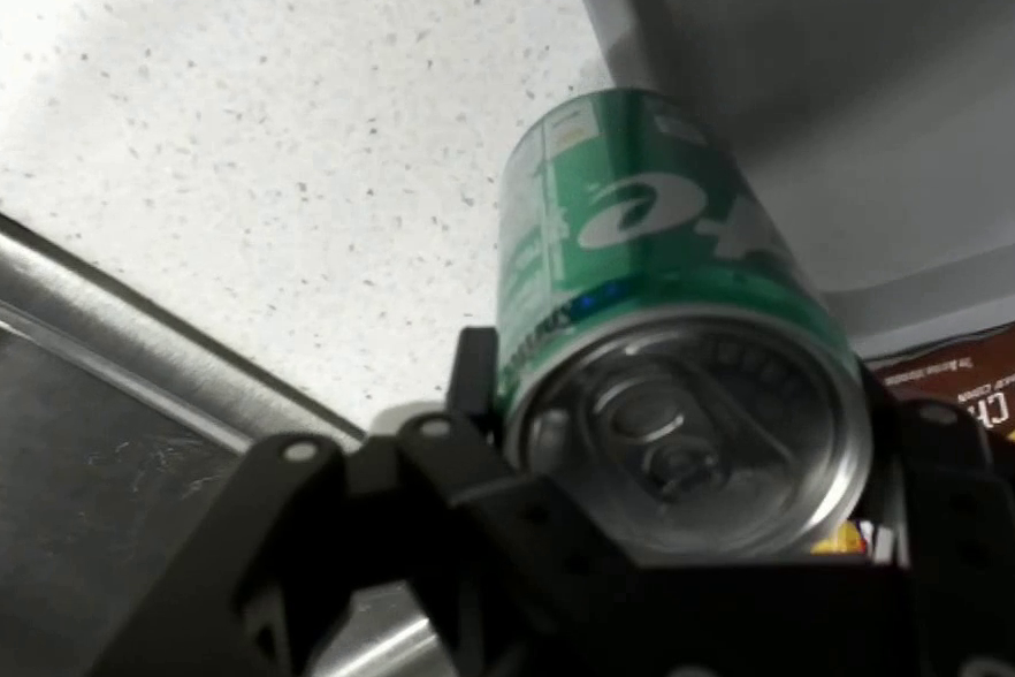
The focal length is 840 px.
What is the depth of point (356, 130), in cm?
25.6
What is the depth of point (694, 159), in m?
0.159
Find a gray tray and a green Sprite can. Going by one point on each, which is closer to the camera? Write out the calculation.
Gray tray: pixel (931, 33), depth ≈ 23.4 cm
Green Sprite can: pixel (680, 402), depth ≈ 13.0 cm
Comparison: 13.0 < 23.4
Closer to the camera: green Sprite can
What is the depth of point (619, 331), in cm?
12.4
